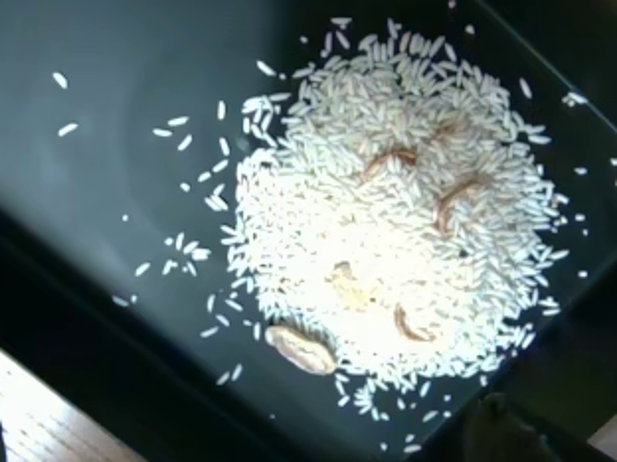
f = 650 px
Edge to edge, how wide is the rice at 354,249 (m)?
0.104

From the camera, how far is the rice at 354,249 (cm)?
21.7

